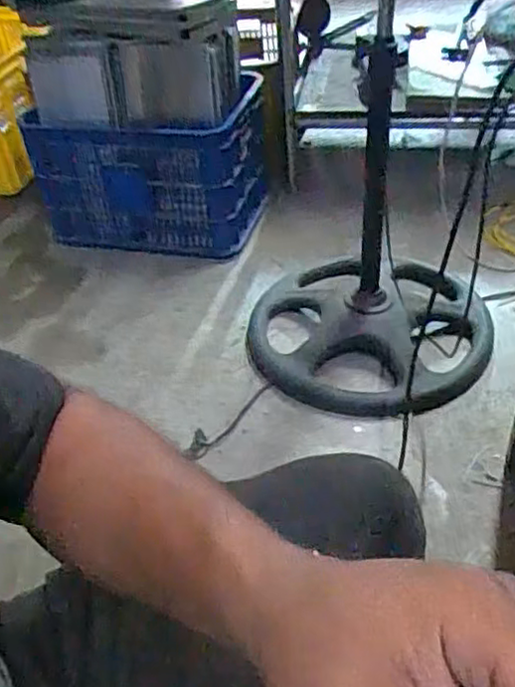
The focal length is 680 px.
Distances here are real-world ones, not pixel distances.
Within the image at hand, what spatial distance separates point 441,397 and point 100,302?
0.802 m

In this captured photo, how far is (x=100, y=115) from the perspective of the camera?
1.452m

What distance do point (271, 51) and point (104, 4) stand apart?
2.726 feet

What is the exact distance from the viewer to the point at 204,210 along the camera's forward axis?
151.5cm

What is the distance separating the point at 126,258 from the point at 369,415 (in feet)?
2.438

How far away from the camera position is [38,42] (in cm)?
140.8

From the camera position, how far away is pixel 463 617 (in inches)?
7.10

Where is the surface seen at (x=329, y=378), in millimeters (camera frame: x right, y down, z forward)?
(136, 66, 1274)

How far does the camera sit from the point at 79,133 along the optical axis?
1.489m

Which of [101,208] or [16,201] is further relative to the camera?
[16,201]

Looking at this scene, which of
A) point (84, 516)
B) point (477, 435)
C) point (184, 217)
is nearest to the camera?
point (84, 516)

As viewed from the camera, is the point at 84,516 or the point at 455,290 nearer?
the point at 84,516

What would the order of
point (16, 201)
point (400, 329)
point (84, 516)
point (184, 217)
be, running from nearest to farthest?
point (84, 516)
point (400, 329)
point (184, 217)
point (16, 201)

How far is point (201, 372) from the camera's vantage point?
138.1cm

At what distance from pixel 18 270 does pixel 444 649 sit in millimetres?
1582

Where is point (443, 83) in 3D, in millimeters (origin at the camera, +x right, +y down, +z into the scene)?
(433, -605, 1593)

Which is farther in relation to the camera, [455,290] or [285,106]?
[285,106]

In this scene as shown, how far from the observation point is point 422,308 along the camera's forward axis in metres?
1.345

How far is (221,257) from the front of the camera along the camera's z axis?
157.7cm

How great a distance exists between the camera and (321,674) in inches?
7.48

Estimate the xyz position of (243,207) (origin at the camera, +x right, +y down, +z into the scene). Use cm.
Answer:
(-3.2, -30.6, 152.9)

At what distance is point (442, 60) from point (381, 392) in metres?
1.083

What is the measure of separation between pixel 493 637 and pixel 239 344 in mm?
1214
